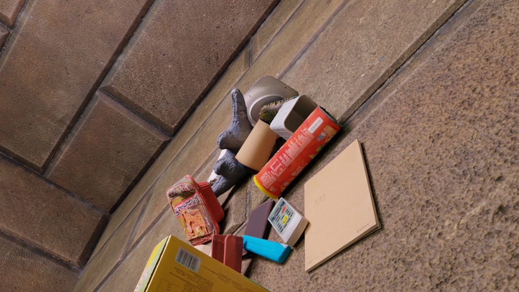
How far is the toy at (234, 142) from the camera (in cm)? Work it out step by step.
Edges: (235, 88), (227, 190)
Real span across the line of sight ≈ 28.9 cm
Span in pixels = √((235 - 227)² + (190 - 88)²) = 102 px
Focal length ≈ 370 px
Distance from the camera = focal length × real span / span in pixels = 370 × 28.9 / 102 = 104.8 cm
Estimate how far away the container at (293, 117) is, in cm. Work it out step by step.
Edges: (308, 96), (276, 133)
Real span across the line of sight ≈ 11.5 cm
Span in pixels = √((308 - 276)² + (133 - 96)²) = 49 px
Distance from the camera = focal length × real span / span in pixels = 370 × 11.5 / 49 = 86.8 cm
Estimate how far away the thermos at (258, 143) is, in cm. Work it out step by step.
Edges: (269, 124), (242, 166)
Real span across the line of sight ≈ 12.8 cm
Span in pixels = √((269 - 242)² + (166 - 124)²) = 50 px
Distance from the camera = focal length × real span / span in pixels = 370 × 12.8 / 50 = 94.7 cm
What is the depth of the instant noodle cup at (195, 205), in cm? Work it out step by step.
Edges: (180, 179), (210, 240)
Real span across the line of sight ≈ 19.1 cm
Span in pixels = √((210 - 180)² + (240 - 179)²) = 68 px
Distance from the camera = focal length × real span / span in pixels = 370 × 19.1 / 68 = 103.9 cm
